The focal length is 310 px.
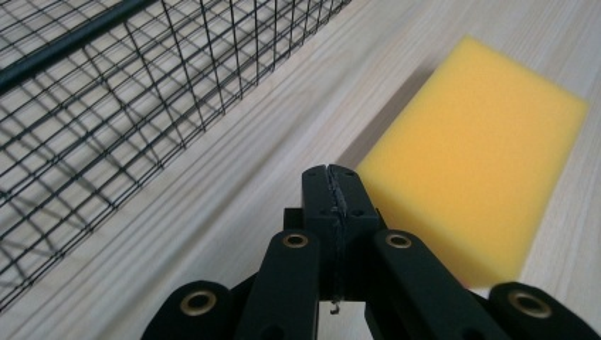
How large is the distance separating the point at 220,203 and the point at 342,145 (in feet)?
0.223

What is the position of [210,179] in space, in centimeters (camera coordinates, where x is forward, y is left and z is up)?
(14.7, 4.3, -0.4)

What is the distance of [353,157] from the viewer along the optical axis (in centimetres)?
15.9

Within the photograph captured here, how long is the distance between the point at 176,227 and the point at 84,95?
0.292 ft

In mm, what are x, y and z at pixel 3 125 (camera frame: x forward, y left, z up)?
(149, 144, 22)

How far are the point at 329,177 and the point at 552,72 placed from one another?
0.193 metres

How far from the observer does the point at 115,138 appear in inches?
5.93

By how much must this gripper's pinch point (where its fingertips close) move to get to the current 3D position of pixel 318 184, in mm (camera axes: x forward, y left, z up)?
(-20, 4, 3)

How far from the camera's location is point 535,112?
141mm

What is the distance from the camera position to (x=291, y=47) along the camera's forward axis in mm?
184

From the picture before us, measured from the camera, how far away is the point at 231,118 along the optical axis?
16.2cm

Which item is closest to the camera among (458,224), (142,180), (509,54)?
(458,224)

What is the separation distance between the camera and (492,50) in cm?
15.6

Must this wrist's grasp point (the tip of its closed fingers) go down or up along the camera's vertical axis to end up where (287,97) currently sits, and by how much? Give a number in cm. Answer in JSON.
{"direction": "up", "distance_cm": 4.8}

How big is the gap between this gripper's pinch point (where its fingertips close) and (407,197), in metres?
0.032

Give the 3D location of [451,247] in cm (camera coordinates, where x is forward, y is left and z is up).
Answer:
(11.6, -5.7, -2.9)

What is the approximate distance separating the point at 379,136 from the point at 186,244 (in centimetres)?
11.0

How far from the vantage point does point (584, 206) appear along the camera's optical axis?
159 millimetres

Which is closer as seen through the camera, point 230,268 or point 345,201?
point 345,201

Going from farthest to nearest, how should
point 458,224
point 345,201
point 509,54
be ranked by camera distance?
point 509,54 > point 458,224 > point 345,201

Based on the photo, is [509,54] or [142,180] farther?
[509,54]

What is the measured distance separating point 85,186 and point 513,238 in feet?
0.594

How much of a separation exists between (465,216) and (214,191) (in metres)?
0.107

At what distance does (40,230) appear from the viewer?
13.0cm

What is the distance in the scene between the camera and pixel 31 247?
12.7cm

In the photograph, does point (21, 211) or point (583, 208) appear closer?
point (21, 211)

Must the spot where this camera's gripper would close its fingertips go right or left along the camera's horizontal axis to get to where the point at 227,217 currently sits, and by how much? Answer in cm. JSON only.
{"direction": "left", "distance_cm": 4.3}
